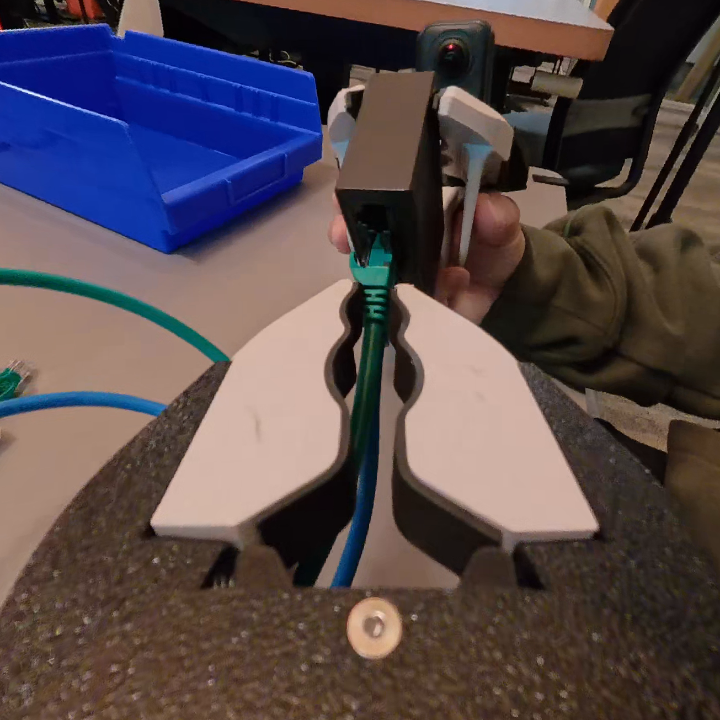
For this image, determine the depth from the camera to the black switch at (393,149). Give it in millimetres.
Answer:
It's 127 millimetres away.
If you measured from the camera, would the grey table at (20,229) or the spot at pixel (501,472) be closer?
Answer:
It looks like the spot at pixel (501,472) is nearer.
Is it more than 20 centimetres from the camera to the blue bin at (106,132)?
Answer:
yes
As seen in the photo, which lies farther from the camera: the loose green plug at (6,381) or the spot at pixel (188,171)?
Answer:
The spot at pixel (188,171), I'd say.
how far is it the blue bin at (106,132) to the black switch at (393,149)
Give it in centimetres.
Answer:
Estimated: 25 centimetres.
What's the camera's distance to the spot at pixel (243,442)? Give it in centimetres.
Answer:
That's 8 centimetres.
